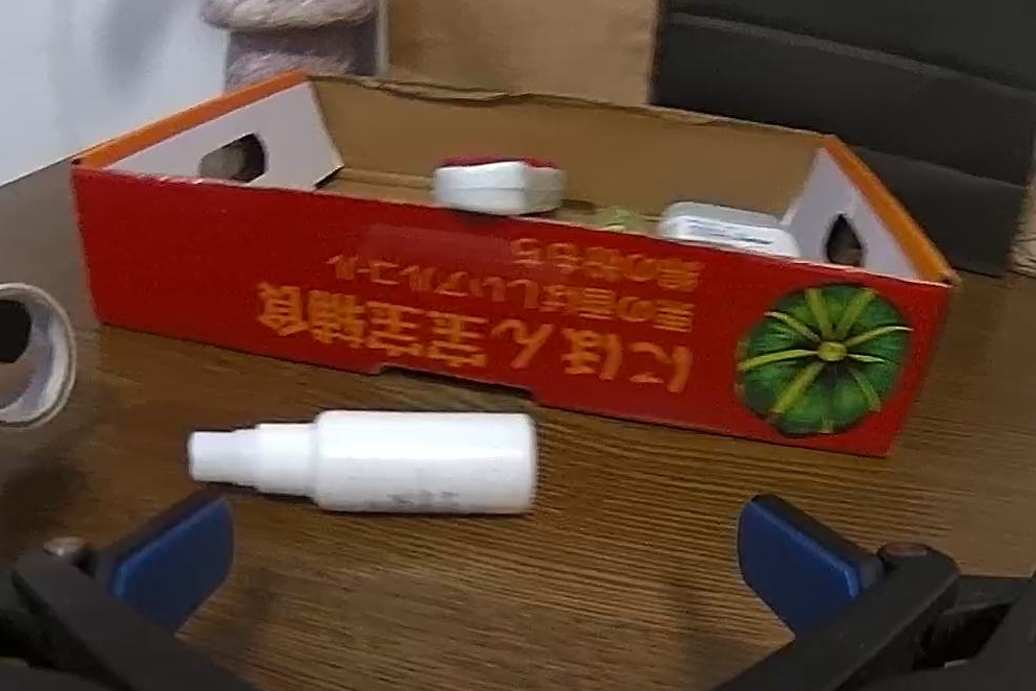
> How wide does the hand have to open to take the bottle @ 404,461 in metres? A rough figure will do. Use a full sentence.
The breadth of the bottle @ 404,461 is about 0.03 m.
